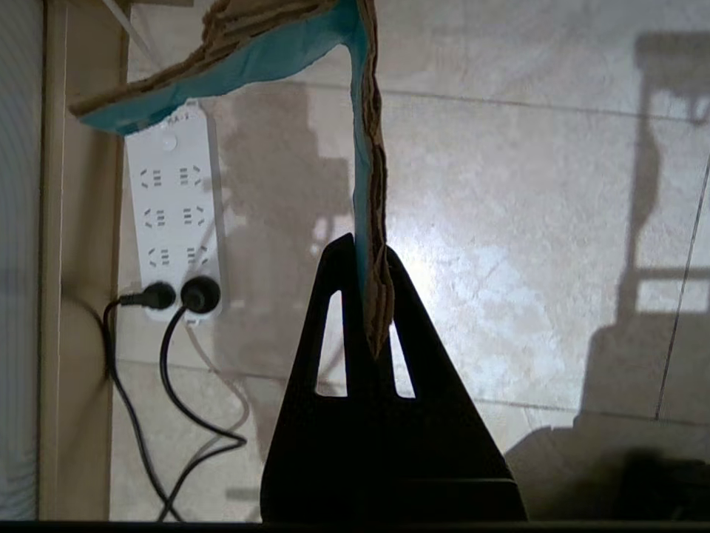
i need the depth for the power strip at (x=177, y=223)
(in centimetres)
48.9 cm
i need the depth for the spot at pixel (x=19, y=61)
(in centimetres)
35.7 cm
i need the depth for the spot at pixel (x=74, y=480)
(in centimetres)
48.5 cm
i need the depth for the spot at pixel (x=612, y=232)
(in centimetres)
53.9 cm
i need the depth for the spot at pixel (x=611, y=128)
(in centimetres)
52.5 cm
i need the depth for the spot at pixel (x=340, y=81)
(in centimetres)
50.9 cm
